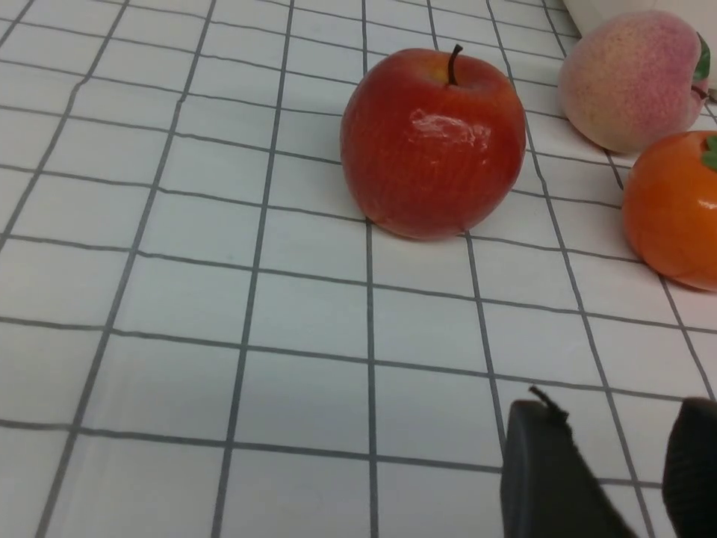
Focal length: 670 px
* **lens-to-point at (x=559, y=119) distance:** 41.0 cm.
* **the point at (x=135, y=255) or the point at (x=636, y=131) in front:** The point at (x=135, y=255).
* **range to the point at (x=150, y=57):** 37.1 cm.
